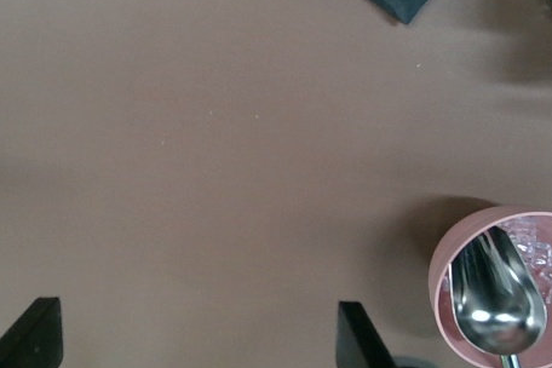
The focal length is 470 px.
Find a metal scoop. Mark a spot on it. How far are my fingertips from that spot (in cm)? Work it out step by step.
Where the fingertips would meet: pixel (203, 311), depth ≈ 16.4 cm
Metal scoop: pixel (499, 305), depth ≈ 52.2 cm
Forward = object depth - fingertip depth = 52.2 - 16.4 = 35.8 cm
Right of the fingertips ≈ 30.9 cm
Down from the fingertips ≈ 12.5 cm
Distance = √(forward² + right² + down²) = √(35.8² + 30.9² + 12.5²) = 48.9 cm
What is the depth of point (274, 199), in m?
0.57
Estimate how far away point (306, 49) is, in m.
0.53
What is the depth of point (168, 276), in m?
0.60
